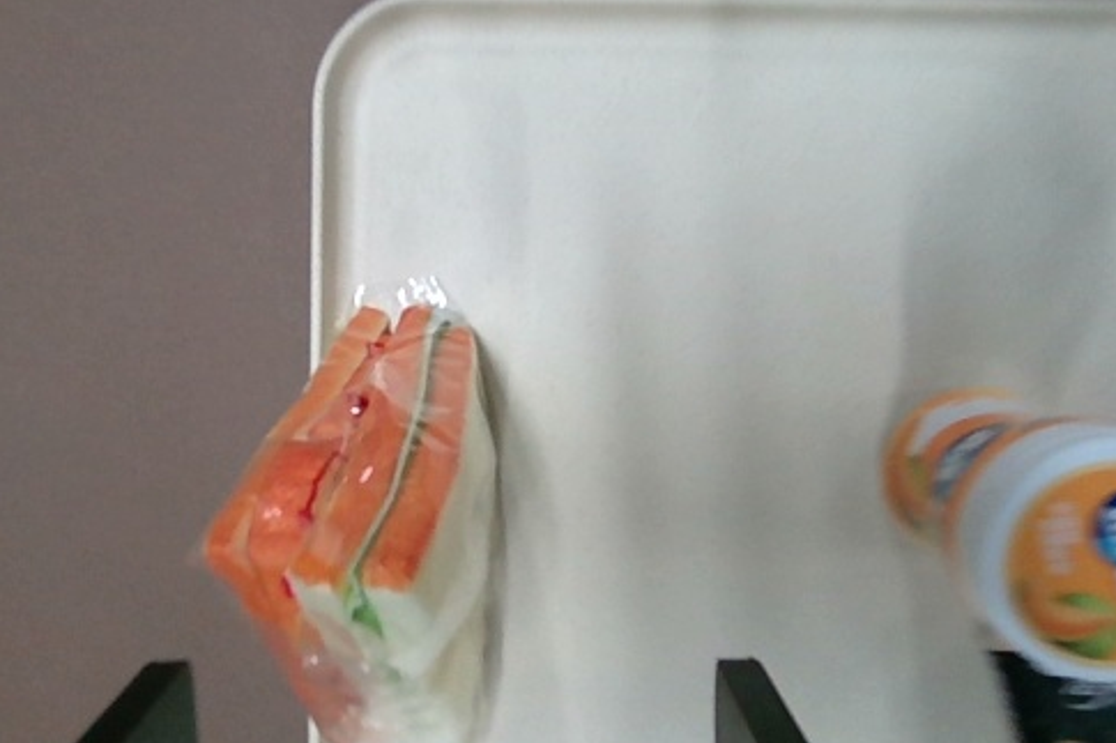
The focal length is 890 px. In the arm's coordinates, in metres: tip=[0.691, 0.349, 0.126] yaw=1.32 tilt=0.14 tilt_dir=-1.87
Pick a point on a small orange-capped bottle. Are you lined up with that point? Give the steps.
Small orange-capped bottle: pixel (1050, 548)
Spot straight below the gripper: (548, 483)
Offset right in the image: about 0.115 m
Offset up in the image: about 0.009 m (as if seen from straight overhead; perspective puts the point's pixel below the landing spot)
Image right, in the arm's axes = (cos(yaw), sin(yaw)) = (cos(1.32), sin(1.32)) = (0.248, 0.969)
Image up, in the arm's axes = (-sin(yaw), cos(yaw)) = (-0.969, 0.248)
Move = offset right * image right + offset up * image up = 0.115 * (0.248, 0.969) + 0.009 * (-0.969, 0.248) = (0.020, 0.114) m
Target = tip + move = (0.691, 0.349) + (0.020, 0.114) = (0.711, 0.463) m
Distance to move = sqrt(0.020^2 + 0.114^2) = 0.116 m
Lined up (within 0.02 m)? 0.116 >= 0.02, so no
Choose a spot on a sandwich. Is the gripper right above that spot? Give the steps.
Sandwich: pixel (376, 544)
Spot straight below the gripper: (548, 483)
Offset right in the image: about -0.026 m
Offset up in the image: about 0.011 m (as if seen from straight overhead; perspective puts the point's pixel below the landing spot)
Image right, in the arm's axes = (cos(yaw), sin(yaw)) = (cos(1.32), sin(1.32)) = (0.248, 0.969)
Image up, in the arm's axes = (-sin(yaw), cos(yaw)) = (-0.969, 0.248)
Move = offset right * image right + offset up * image up = -0.026 * (0.248, 0.969) + 0.011 * (-0.969, 0.248) = (-0.017, -0.022) m
Target = tip + move = (0.691, 0.349) + (-0.017, -0.022) = (0.674, 0.327) m
Distance to move = sqrt((-0.017)^2 + (-0.022)^2) = 0.028 m
Lined up (within 0.02 m)? 0.028 >= 0.02, so no
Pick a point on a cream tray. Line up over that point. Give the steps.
Cream tray: pixel (739, 249)
Spot straight below the gripper: (548, 483)
Offset right in the image: about 0.059 m
Offset up in the image: about 0.072 m
Image right, in the arm's axes = (cos(yaw), sin(yaw)) = (cos(1.32), sin(1.32)) = (0.248, 0.969)
Image up, in the arm's axes = (-sin(yaw), cos(yaw)) = (-0.969, 0.248)
Move = offset right * image right + offset up * image up = 0.059 * (0.248, 0.969) + 0.072 * (-0.969, 0.248) = (-0.055, 0.075) m
Target = tip + move = (0.691, 0.349) + (-0.055, 0.075) = (0.636, 0.424) m
Distance to move = sqrt((-0.055)^2 + 0.075^2) = 0.093 m
Already lined up (within 0.02 m)? 0.093 >= 0.02, so no
